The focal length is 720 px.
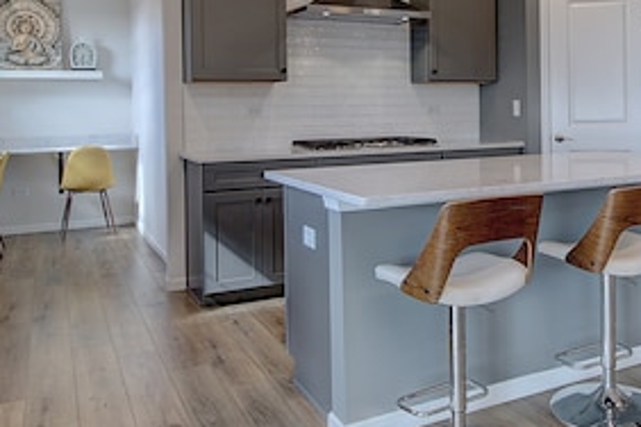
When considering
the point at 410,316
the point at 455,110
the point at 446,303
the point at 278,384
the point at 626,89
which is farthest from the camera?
the point at 455,110

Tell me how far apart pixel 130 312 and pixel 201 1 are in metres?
2.02

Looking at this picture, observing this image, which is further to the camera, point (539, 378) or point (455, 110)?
point (455, 110)

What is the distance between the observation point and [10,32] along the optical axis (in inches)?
307

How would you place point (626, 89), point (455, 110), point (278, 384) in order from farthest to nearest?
1. point (455, 110)
2. point (626, 89)
3. point (278, 384)

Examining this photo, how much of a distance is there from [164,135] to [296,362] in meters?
2.53

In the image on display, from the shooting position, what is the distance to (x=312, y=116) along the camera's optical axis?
5.59m

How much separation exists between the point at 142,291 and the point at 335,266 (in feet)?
9.49

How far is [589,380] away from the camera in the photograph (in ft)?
10.3

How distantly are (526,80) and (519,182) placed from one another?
2.95 m

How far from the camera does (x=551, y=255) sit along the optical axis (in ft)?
9.24

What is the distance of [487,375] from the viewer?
3.04 m

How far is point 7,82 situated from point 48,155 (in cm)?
82

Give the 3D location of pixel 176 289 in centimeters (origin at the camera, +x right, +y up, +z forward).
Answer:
(-93, -50, 533)

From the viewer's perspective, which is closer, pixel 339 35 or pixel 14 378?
pixel 14 378

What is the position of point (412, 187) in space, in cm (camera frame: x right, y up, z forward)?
(33, 9, 256)

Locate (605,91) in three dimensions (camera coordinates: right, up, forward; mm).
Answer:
(2115, 895, 5038)

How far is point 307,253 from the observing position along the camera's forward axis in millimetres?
3053

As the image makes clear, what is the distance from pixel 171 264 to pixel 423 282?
332 centimetres

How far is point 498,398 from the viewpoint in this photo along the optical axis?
3022 mm

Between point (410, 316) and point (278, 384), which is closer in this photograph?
point (410, 316)

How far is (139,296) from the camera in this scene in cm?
523

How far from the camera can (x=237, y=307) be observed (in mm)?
4854
